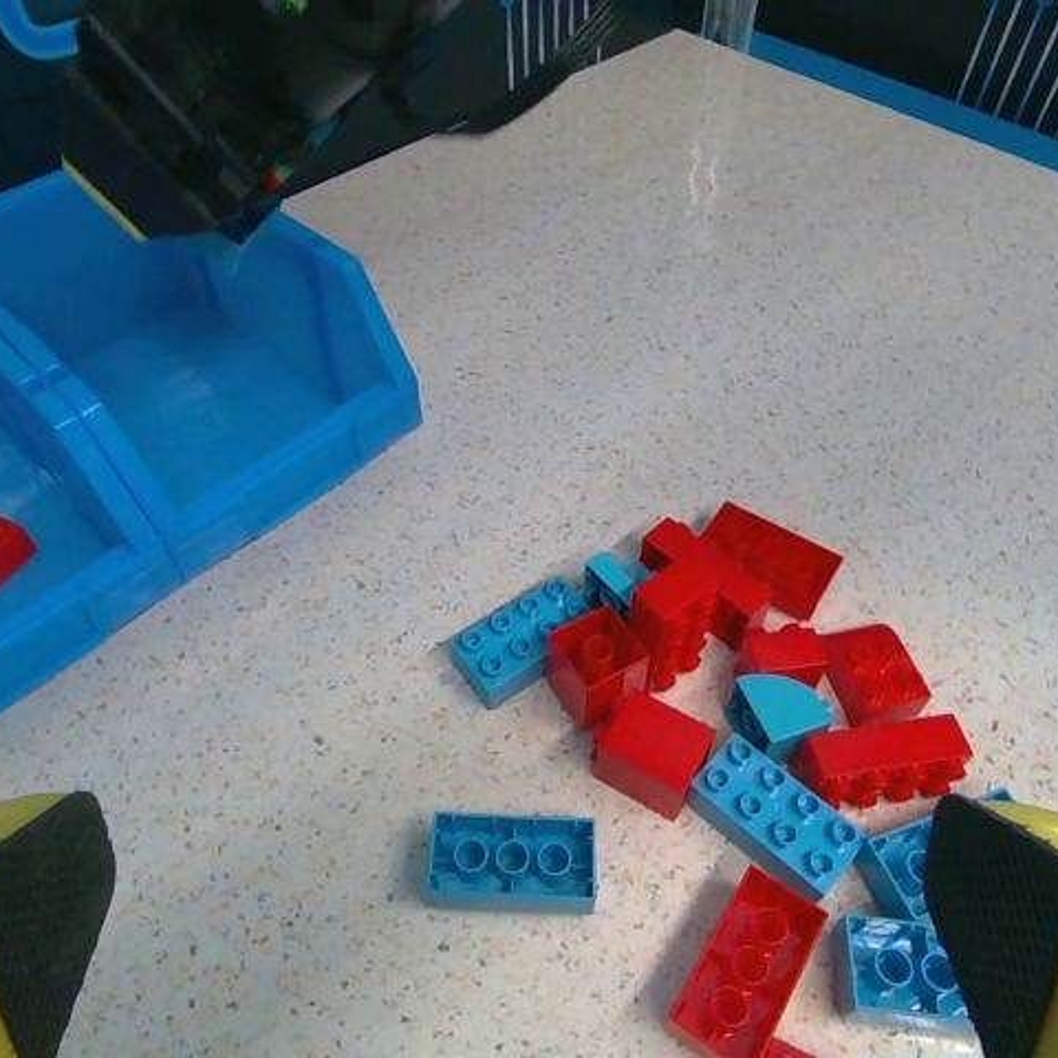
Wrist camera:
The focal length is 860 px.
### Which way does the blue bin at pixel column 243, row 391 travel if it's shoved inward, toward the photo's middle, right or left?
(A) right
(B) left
A

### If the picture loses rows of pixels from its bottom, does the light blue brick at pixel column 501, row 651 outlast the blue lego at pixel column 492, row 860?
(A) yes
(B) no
A

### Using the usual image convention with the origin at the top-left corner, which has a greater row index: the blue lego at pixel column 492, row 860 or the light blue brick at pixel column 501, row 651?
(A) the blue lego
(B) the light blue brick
A

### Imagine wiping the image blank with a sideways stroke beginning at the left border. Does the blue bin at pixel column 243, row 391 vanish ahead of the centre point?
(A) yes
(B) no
A

